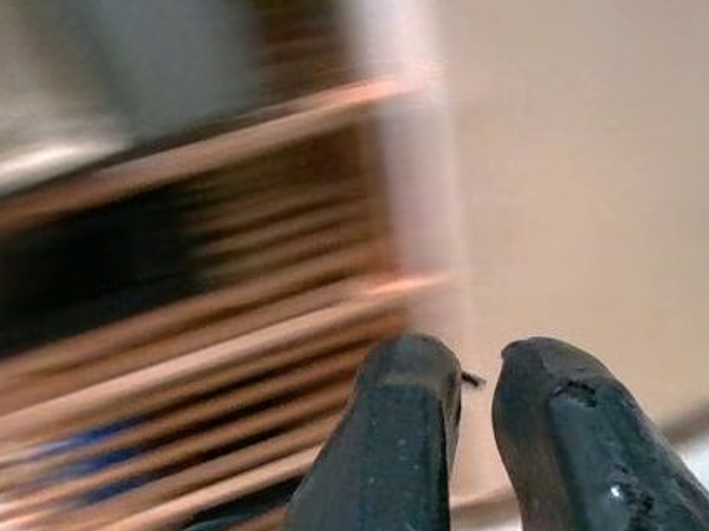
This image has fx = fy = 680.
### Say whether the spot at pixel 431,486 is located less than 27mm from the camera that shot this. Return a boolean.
false

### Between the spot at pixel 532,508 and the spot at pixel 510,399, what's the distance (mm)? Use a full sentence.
Going straight from the spot at pixel 532,508 to the spot at pixel 510,399 covers 14mm.

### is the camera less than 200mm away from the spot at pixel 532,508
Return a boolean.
true

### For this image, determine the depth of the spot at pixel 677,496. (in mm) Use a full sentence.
The z-distance from the camera to the spot at pixel 677,496 is 58mm.

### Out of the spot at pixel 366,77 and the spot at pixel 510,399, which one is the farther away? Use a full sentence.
Looking at the spot at pixel 366,77 and the spot at pixel 510,399, the one further back is the spot at pixel 366,77.

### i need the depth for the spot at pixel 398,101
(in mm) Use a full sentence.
The estimated depth of the spot at pixel 398,101 from the camera is 469mm.

